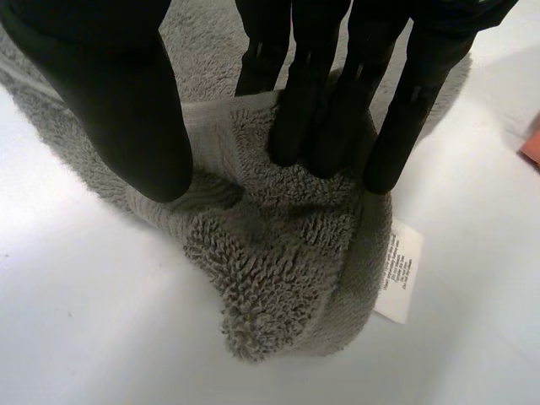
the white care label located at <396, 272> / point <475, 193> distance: 8.4 centimetres
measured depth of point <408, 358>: 14.6 centimetres
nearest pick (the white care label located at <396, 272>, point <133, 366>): point <133, 366>
